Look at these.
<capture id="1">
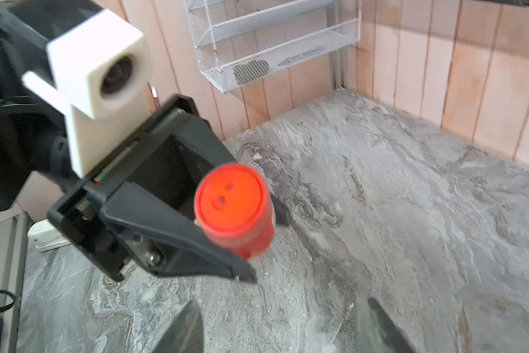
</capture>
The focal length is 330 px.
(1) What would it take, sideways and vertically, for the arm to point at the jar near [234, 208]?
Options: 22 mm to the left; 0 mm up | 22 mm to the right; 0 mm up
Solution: 22 mm to the left; 0 mm up
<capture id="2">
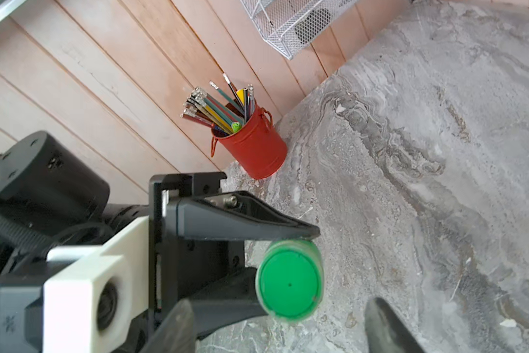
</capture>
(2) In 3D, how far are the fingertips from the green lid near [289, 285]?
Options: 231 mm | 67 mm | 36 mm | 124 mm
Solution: 67 mm
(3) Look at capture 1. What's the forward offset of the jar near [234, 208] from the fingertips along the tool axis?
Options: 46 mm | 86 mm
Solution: 46 mm
